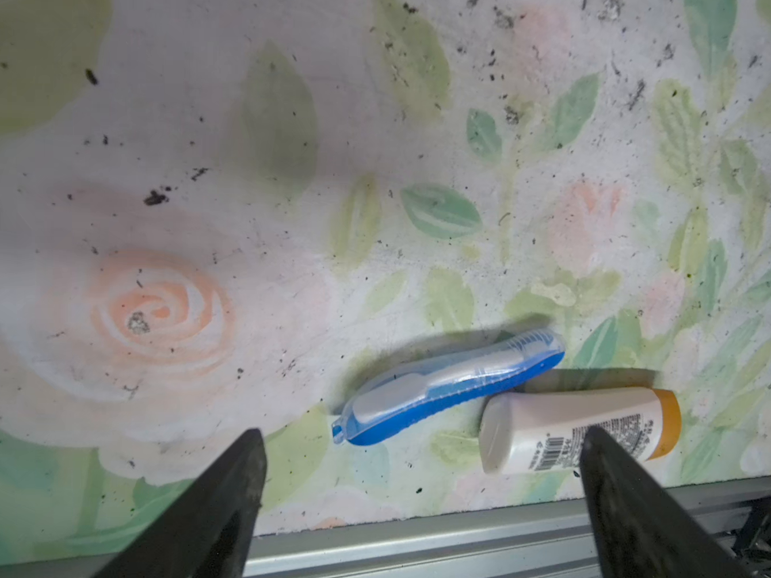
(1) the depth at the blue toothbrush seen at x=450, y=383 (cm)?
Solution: 16.3 cm, roughly.
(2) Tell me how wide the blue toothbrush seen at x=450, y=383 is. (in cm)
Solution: I'd say 2.2 cm.
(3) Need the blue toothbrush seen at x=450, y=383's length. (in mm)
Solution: 105 mm, roughly.
